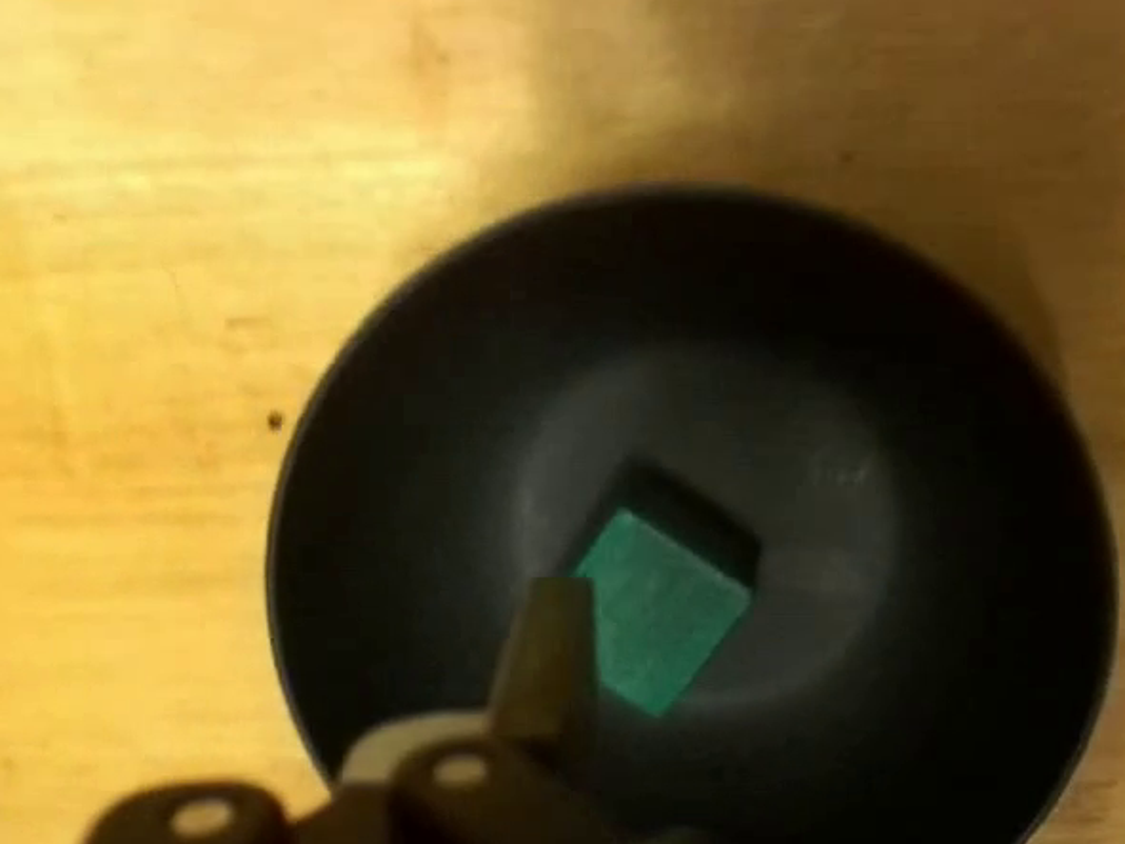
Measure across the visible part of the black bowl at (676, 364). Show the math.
Real size: about 17.3 cm
Edge pixels: (306, 414), (1109, 650)
Apparent size = sqrt((1109 - 306)^2 + (650 - 414)^2) = 837 px
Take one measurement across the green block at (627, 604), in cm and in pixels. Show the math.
Real size: about 3.7 cm
Edge pixels: (575, 568), (708, 659)
Apparent size = sqrt((708 - 575)^2 + (659 - 568)^2) = 161 px
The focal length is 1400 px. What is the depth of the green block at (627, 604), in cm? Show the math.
Depth = focal length * real size / apparent size = 1400 * 3.7 / 161 = 32.2 cm
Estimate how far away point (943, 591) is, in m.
0.33
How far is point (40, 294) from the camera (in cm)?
33.3
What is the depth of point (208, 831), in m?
0.10
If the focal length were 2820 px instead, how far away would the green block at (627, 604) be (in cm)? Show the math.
Depth = focal length * real size / apparent size = 2820 * 3.7 / 161 = 64.8 cm
